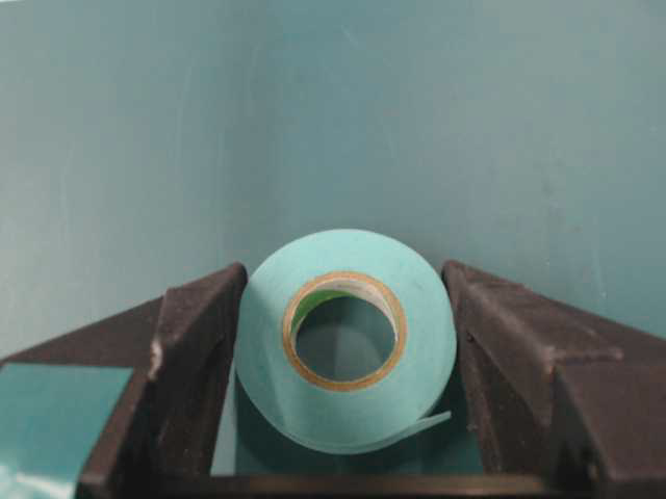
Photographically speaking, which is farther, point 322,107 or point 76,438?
point 322,107

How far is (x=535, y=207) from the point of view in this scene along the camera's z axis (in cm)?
18.0

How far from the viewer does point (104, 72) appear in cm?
21.3

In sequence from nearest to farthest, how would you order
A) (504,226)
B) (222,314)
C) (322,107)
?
(222,314), (504,226), (322,107)

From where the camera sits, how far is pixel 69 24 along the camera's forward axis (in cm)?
22.3

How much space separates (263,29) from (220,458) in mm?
132

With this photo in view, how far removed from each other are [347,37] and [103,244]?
97 millimetres

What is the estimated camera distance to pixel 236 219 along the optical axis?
18.6cm

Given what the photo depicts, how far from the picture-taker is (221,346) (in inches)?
5.25

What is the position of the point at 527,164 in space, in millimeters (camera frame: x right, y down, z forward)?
(54, -26, 185)

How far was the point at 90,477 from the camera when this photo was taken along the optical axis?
0.08 metres

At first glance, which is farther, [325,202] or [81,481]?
[325,202]

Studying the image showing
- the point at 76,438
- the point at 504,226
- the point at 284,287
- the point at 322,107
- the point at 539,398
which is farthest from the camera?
the point at 322,107

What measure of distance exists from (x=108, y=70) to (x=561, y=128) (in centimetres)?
13.8

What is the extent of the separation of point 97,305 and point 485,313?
10.5 cm

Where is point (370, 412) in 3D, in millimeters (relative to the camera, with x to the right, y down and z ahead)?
(9, 32, 143)

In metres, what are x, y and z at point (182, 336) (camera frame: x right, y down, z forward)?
(-0.023, 0.012, 0.106)

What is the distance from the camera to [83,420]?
0.08m

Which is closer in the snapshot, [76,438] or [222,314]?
[76,438]

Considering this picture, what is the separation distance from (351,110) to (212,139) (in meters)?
0.04

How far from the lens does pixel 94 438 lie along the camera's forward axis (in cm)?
7.9

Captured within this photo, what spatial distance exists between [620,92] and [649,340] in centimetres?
11.8

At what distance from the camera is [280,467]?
157 mm
